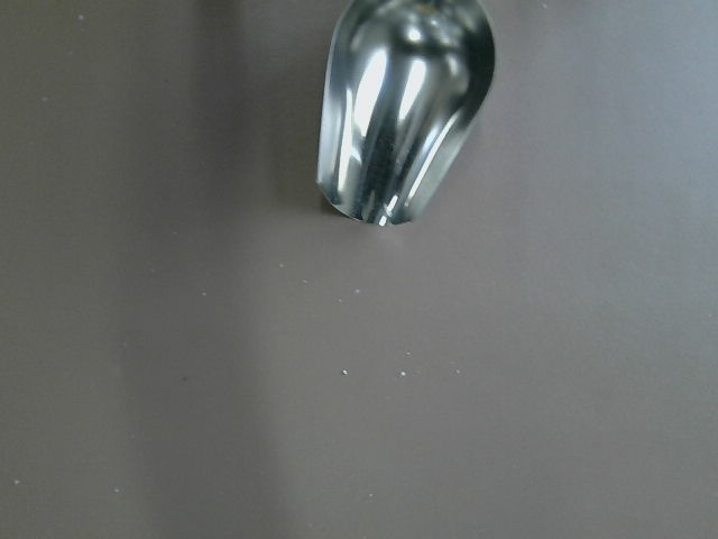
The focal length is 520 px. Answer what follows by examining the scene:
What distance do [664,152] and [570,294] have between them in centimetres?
11.8

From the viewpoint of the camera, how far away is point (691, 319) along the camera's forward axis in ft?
1.200

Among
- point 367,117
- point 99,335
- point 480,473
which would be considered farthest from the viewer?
point 480,473

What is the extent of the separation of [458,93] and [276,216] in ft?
0.452

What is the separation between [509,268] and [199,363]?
0.719ft

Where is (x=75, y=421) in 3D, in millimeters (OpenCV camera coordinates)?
(-188, 102, 343)

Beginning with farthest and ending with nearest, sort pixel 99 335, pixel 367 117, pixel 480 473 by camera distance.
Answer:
pixel 480 473, pixel 99 335, pixel 367 117

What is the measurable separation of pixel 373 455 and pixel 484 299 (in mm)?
132

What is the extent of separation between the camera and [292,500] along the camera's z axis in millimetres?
355

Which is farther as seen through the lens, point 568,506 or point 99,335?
point 568,506

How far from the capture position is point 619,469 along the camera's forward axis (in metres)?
0.370

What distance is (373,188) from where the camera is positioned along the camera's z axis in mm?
330

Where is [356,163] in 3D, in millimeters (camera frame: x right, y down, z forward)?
(-3, -65, 323)

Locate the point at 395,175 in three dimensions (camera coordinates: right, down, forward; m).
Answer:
(0.022, -0.058, 0.327)

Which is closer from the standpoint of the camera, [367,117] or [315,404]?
[367,117]

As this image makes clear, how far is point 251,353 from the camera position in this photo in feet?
1.140

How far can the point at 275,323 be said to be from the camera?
0.347m

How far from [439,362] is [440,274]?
0.060m

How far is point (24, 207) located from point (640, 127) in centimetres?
41.2

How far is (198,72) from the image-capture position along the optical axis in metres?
0.334

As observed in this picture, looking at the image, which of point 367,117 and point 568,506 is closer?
point 367,117

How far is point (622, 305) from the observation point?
0.362m

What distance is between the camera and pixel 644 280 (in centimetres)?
36.2
